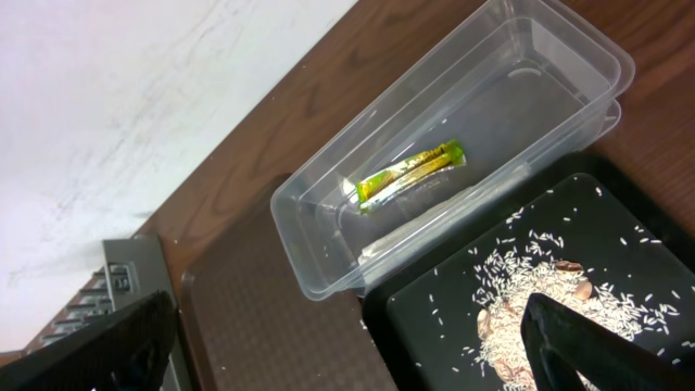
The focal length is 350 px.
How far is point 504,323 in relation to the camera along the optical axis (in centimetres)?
33.1

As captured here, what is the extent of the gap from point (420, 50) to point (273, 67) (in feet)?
0.763

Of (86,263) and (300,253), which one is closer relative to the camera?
(300,253)

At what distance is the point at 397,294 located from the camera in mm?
395

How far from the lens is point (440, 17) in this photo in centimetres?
43.4

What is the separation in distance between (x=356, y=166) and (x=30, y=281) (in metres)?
0.752

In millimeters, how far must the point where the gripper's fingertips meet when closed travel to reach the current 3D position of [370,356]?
340

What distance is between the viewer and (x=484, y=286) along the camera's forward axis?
34.7cm

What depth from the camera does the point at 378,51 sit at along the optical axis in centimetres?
47.5

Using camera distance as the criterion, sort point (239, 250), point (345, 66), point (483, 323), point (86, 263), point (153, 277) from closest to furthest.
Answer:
point (483, 323)
point (345, 66)
point (239, 250)
point (153, 277)
point (86, 263)

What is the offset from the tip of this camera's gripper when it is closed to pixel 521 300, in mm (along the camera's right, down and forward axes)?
(166, 64, 233)

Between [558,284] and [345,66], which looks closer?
[558,284]

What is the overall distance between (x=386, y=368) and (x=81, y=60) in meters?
0.507

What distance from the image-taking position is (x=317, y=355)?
0.438 m

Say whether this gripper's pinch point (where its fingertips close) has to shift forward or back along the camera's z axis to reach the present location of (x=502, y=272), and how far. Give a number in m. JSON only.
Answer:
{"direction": "forward", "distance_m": 0.246}

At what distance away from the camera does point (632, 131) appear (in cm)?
30.7

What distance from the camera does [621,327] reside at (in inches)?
11.24

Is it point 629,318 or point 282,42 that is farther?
point 282,42

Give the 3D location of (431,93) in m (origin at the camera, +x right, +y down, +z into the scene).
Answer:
(0.090, -0.103, 0.363)

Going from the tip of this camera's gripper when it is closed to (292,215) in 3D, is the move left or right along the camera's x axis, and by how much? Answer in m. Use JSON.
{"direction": "left", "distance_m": 0.058}

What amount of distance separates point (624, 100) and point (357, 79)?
0.299 meters

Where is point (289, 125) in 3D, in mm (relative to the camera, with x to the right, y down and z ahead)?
(-84, -105, 541)

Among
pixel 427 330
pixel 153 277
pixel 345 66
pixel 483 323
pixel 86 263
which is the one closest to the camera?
pixel 483 323

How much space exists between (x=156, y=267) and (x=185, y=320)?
11.7cm

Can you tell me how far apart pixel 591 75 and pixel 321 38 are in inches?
14.92

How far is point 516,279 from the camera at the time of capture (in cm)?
33.3

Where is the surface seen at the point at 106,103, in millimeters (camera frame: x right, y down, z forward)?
(-325, -124, 479)
